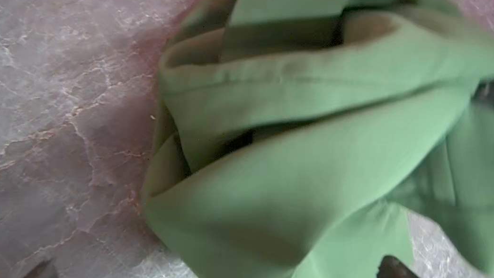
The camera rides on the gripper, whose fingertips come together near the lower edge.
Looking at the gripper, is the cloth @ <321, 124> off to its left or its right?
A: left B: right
B
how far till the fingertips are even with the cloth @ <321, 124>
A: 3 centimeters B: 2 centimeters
A
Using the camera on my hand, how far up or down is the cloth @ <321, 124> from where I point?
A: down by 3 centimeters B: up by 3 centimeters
B
